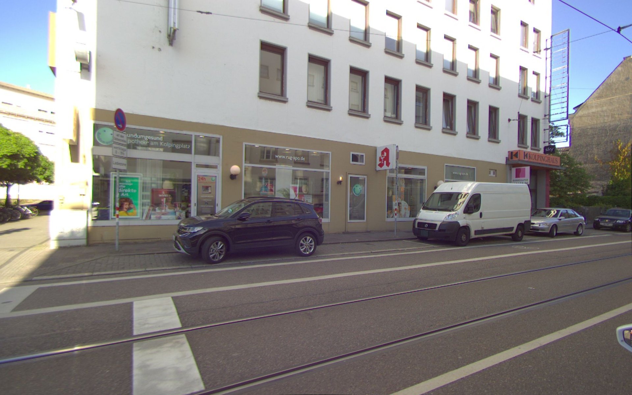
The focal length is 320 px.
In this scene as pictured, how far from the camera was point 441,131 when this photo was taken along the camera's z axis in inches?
698

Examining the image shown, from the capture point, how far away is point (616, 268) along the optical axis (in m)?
7.74

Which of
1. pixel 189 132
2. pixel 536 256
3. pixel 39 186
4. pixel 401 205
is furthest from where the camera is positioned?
pixel 39 186

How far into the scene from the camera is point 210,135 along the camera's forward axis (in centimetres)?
1199

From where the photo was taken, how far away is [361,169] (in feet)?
49.0

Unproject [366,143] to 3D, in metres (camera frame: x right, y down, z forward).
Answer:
(2.25, -2.55, 15.08)

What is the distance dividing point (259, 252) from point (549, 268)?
7.22 metres

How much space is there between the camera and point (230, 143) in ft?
38.7

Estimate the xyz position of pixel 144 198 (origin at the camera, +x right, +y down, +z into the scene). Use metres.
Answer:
(-5.87, -0.04, 10.97)

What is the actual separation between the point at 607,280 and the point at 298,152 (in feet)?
41.6

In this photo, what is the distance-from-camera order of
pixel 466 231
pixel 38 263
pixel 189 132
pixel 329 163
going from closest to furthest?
1. pixel 38 263
2. pixel 189 132
3. pixel 466 231
4. pixel 329 163

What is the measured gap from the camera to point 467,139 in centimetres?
1892

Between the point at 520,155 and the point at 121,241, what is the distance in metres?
22.0

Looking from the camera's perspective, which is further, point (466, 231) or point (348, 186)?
point (348, 186)

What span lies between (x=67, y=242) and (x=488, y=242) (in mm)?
13853

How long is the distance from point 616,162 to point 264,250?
63847 millimetres

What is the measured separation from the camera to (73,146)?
9.46m

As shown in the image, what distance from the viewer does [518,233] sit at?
47.5 ft

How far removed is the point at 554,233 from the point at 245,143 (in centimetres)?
1592

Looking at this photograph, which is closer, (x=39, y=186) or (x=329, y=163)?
(x=329, y=163)

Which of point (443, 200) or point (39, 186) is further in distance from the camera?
point (39, 186)

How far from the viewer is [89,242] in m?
9.41

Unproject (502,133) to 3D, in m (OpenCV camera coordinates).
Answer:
(11.84, -4.10, 20.82)
